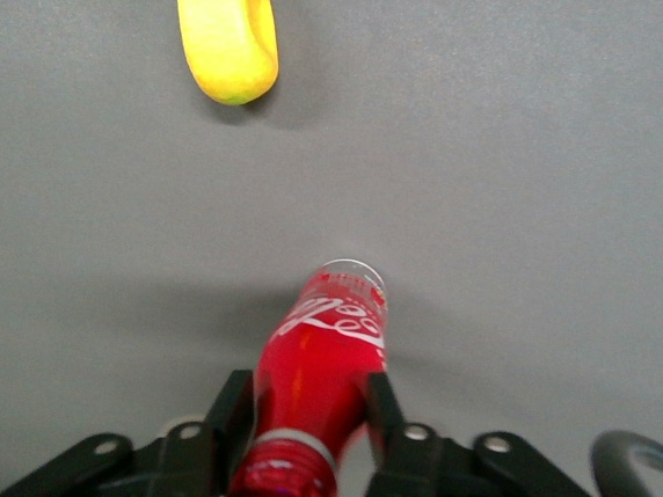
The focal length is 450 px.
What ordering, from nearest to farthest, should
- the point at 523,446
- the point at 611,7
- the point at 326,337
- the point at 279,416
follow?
the point at 523,446
the point at 279,416
the point at 326,337
the point at 611,7

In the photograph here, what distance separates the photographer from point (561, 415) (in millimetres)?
291

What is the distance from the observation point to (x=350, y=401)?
0.138 m

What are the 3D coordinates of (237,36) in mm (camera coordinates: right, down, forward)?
(-44, -100, 207)

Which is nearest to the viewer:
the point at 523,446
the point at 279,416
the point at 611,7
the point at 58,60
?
the point at 523,446

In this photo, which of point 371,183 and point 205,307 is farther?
point 205,307

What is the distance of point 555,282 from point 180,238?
23.5 cm

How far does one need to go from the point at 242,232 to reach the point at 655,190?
0.248m

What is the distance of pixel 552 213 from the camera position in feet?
0.875

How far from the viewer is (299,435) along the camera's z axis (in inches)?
4.72

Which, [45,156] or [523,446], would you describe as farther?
[45,156]

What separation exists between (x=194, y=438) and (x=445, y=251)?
0.200 metres

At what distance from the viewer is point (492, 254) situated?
0.273m

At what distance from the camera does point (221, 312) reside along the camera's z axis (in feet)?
0.949

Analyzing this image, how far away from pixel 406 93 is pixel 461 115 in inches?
1.37

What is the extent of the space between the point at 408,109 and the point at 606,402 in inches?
8.92

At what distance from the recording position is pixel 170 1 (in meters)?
0.254

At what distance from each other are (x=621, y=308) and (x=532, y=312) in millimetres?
55

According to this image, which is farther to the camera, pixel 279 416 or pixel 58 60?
pixel 58 60

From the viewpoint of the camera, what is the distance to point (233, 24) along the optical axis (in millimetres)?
205

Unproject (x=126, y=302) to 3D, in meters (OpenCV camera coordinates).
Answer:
(-0.134, 0.036, 0.291)

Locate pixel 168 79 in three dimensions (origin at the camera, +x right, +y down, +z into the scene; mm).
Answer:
(-97, -101, 263)

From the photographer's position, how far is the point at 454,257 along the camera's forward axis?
275mm
